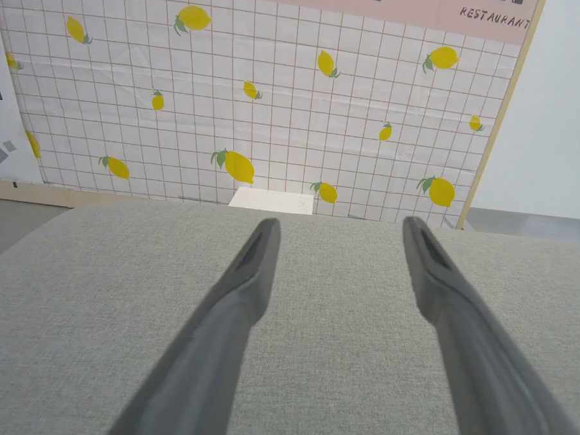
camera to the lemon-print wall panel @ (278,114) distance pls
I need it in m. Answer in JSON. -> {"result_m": 0.815}
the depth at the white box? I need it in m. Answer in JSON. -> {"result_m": 0.881}
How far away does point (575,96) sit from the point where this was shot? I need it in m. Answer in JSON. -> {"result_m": 0.848}
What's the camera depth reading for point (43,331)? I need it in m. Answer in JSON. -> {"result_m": 0.236}
